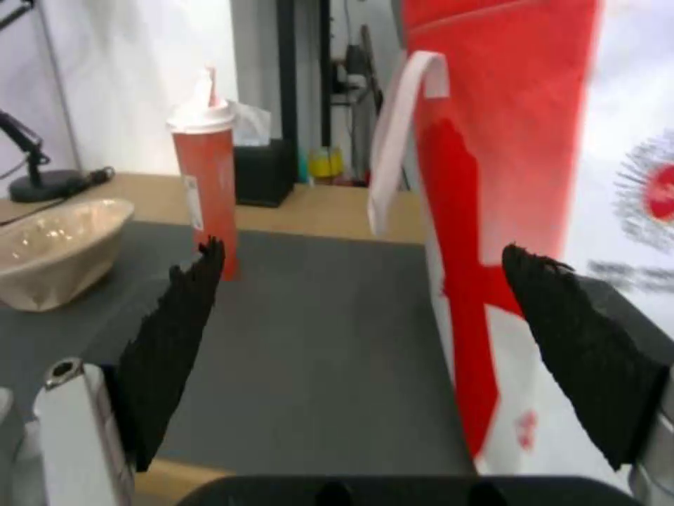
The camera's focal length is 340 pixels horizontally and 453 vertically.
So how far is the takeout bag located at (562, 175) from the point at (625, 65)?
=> Measured point to point, the takeout bag located at (562, 175) and the point at (625, 65) are 43 millimeters apart.
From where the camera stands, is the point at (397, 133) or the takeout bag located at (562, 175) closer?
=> In the comparison between the point at (397, 133) and the takeout bag located at (562, 175), the closer to the camera is the takeout bag located at (562, 175).
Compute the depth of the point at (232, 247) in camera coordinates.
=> The camera sees the point at (232, 247) at a depth of 502 millimeters.
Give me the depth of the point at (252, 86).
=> Seen from the camera, the point at (252, 86) lies at a depth of 924 millimeters.
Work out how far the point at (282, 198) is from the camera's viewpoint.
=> Along the camera's viewing axis, the point at (282, 198) is 775 millimeters out.
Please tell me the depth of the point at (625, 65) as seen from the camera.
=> The depth at the point at (625, 65) is 154 millimeters.
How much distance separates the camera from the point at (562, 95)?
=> The point at (562, 95) has a depth from the camera of 165 millimeters.
